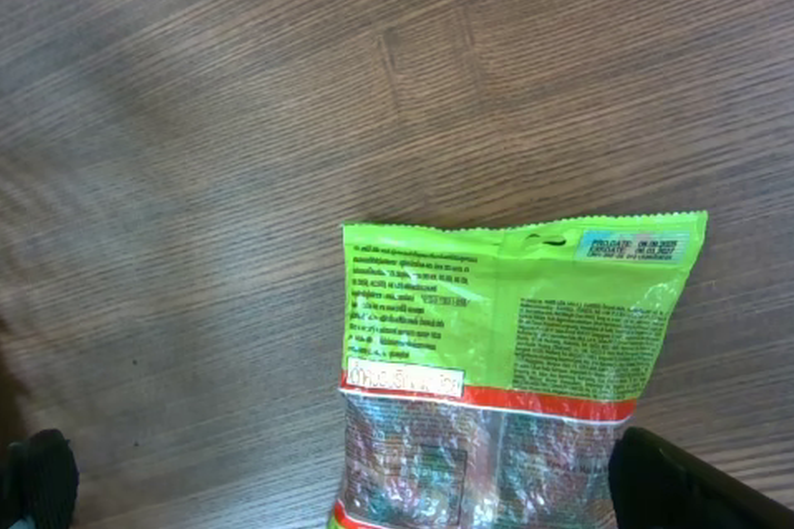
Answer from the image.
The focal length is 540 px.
The bright green plastic snack bag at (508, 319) sits on which side of the fingers, left or right? Use a full sentence. From the hand's current position, the bright green plastic snack bag is to the right.
30 centimetres forward along the gripper axis — would that still leave it short of the bright green plastic snack bag? No.
